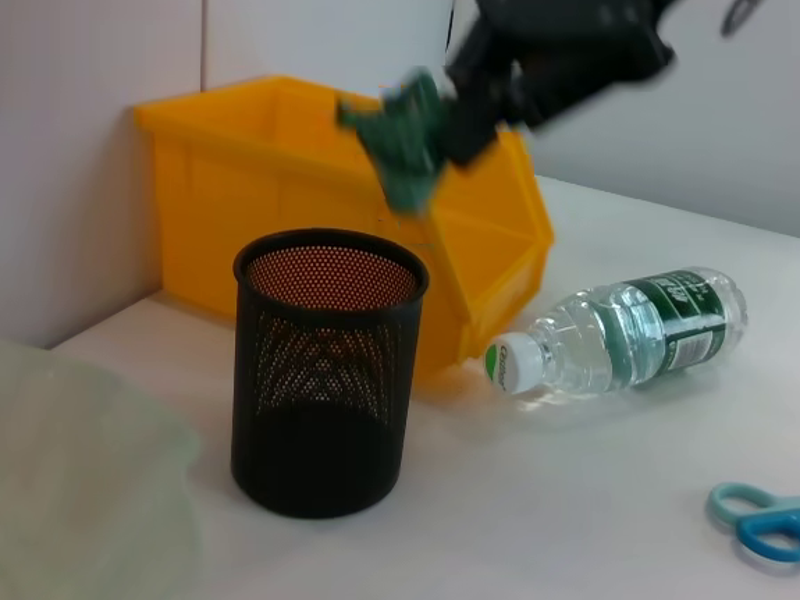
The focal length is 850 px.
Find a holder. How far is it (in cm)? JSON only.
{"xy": [329, 370], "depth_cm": 34.3}
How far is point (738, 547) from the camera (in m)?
0.390
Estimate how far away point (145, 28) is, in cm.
46.1
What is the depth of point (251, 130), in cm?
56.0
